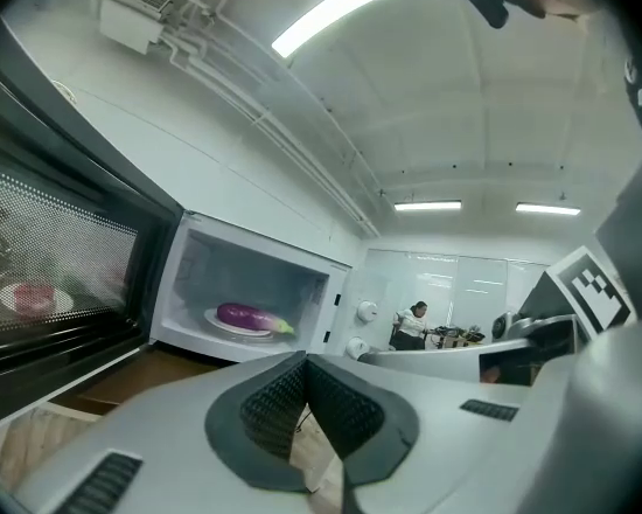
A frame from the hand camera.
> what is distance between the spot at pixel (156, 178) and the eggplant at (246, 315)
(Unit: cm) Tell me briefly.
Straight-line distance, the spot at pixel (156, 178) to the eggplant at (246, 315): 221.9cm.
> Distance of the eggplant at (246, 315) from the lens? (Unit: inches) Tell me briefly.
Measured from the camera, the eggplant at (246, 315) is 12.9in away.
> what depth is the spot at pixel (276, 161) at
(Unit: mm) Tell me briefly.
From the lens, the spot at pixel (276, 161) is about 2566mm away.
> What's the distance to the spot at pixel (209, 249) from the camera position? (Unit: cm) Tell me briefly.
The spot at pixel (209, 249) appears at a camera distance of 45.1cm.
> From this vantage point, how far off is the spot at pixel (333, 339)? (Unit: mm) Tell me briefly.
From the lens, the spot at pixel (333, 339) is about 331mm away.
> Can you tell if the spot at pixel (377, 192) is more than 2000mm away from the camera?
yep
